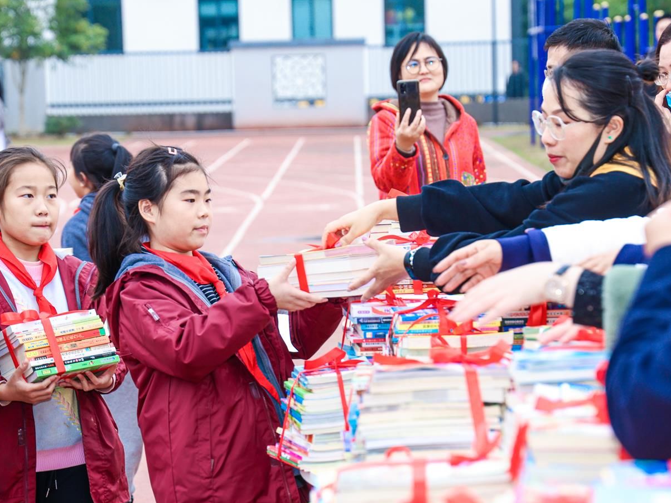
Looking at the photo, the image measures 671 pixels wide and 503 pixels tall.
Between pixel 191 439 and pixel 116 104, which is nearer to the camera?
pixel 191 439

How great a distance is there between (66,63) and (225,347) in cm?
3202

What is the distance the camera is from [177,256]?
3604 millimetres

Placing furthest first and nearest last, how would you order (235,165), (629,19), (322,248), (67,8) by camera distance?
(67,8), (235,165), (629,19), (322,248)

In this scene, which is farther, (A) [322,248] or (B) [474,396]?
(A) [322,248]

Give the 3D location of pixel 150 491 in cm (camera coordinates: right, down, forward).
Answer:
(-106, 137, 643)

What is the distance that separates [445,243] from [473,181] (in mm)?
2829

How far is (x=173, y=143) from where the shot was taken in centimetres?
2991

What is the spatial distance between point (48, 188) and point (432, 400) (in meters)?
2.15

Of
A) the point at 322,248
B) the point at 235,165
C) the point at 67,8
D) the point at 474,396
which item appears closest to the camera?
the point at 474,396

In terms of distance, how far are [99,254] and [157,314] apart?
58cm

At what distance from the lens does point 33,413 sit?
3.78m

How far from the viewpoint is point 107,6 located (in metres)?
38.0

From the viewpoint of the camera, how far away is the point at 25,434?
3690 millimetres

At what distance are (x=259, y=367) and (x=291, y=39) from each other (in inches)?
1304

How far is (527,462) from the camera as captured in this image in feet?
6.16

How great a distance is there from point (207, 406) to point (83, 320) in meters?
0.48

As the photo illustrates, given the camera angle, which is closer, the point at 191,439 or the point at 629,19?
the point at 191,439

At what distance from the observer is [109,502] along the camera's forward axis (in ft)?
12.1

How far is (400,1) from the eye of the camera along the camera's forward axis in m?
38.1

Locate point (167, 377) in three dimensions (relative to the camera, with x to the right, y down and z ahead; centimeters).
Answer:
(-52, 39, 345)

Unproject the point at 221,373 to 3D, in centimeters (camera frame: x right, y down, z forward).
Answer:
(-35, 37, 345)

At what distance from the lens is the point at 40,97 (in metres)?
34.8
